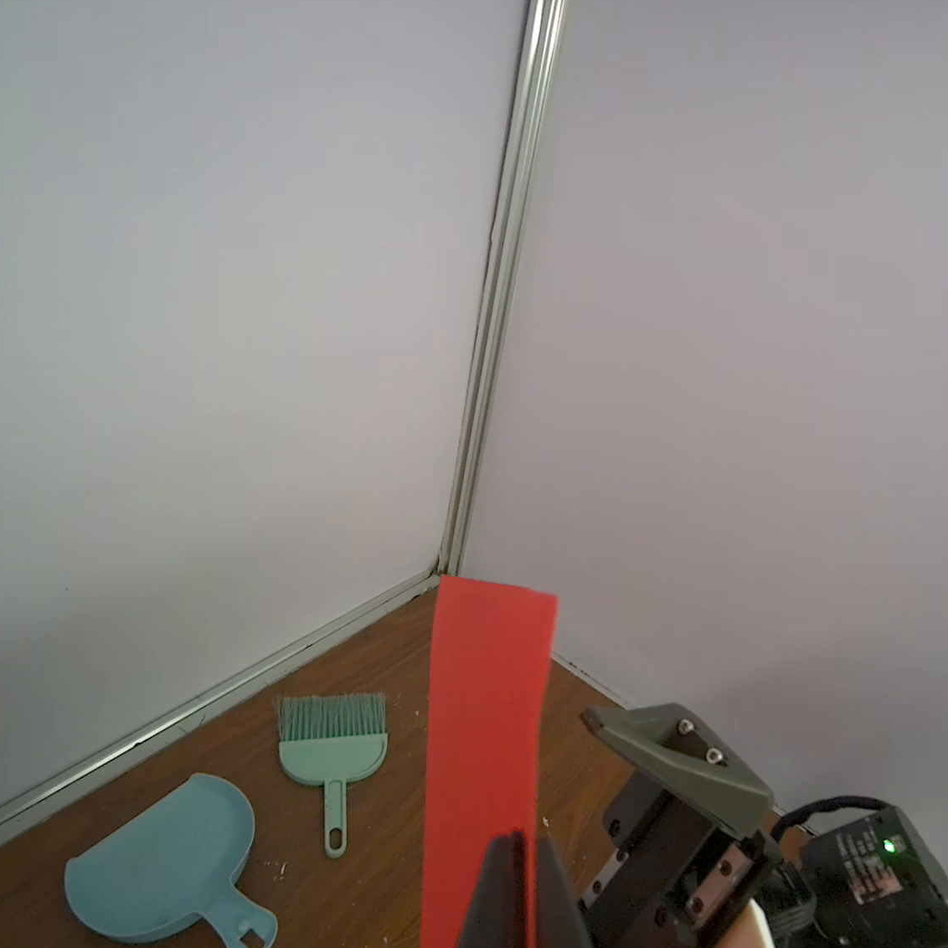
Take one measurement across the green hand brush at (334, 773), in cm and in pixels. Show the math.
Physical size ≈ 16.9 cm
Edge pixels: (330, 697), (339, 855)
Size in the image = √((339 − 330)² + (855 − 697)²) = 158 px
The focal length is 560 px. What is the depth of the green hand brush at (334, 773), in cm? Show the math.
Distance from the camera = focal length × physical size / size in the image = 560 × 16.9 / 158 = 59.9 cm
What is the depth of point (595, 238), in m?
0.67
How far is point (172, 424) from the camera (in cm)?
50.4
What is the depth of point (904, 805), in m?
0.66
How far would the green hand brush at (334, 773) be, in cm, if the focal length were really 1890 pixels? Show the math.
Distance from the camera = focal length × physical size / size in the image = 1890 × 16.9 / 158 = 202.2 cm
